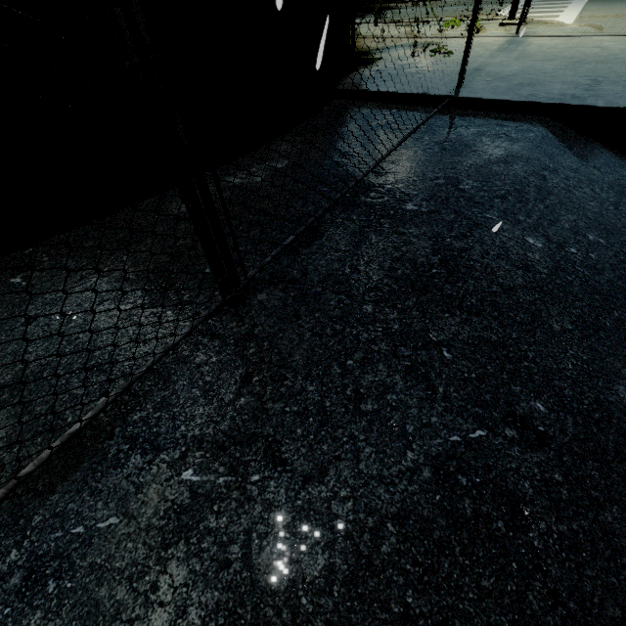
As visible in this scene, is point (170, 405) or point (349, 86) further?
point (349, 86)

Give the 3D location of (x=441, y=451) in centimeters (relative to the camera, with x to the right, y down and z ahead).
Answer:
(58, 63, 142)

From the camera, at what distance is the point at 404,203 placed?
9.28 ft

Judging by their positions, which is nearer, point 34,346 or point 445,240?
point 34,346

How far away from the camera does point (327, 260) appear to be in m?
2.36

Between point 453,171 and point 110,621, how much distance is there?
391cm

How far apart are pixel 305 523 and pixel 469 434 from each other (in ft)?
2.78

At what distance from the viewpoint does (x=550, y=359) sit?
1856 millimetres

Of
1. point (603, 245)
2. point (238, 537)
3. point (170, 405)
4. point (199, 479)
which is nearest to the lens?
point (238, 537)

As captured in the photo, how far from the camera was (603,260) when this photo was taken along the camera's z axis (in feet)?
8.26

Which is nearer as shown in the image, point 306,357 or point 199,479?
point 199,479

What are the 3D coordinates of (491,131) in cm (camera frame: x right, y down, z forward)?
(219, -222, 383)

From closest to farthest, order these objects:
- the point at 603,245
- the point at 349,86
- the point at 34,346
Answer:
1. the point at 34,346
2. the point at 603,245
3. the point at 349,86

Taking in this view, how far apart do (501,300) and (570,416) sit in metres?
0.75

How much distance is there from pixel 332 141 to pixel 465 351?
3.35 metres

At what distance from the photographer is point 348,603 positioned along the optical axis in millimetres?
1085

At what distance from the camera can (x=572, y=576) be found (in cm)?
120

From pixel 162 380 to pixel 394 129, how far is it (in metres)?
4.14

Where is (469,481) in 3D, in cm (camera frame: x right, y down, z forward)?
(68, 73, 136)

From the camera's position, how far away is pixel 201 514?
4.22 feet

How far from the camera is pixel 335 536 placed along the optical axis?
3.93 ft

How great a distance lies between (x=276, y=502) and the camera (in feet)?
4.24

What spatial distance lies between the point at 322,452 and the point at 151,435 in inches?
33.1
